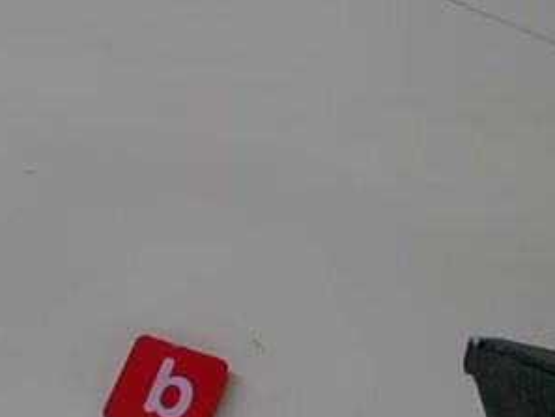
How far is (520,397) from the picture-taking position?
0.096 metres

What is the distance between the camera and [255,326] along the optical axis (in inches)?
9.61

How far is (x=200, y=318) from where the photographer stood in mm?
245

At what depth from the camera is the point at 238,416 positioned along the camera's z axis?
0.223m

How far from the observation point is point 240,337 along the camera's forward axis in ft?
0.792

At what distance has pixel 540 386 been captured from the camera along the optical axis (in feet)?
0.299

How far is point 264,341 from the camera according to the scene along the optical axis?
0.241 m

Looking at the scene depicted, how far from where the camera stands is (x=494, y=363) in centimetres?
10.3

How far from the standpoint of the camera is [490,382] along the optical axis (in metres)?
0.104
